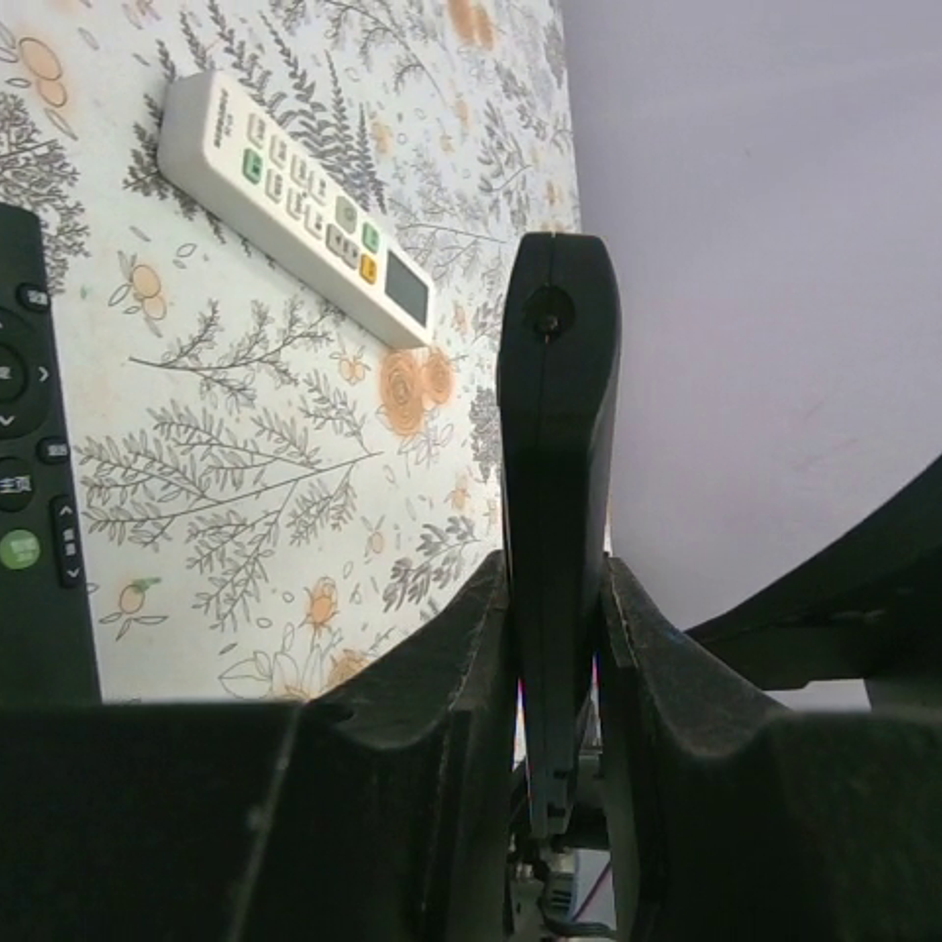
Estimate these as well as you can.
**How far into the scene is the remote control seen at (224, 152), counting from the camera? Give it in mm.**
About 236 mm.

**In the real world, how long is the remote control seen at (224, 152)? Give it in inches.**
Around 6 in, longest side.

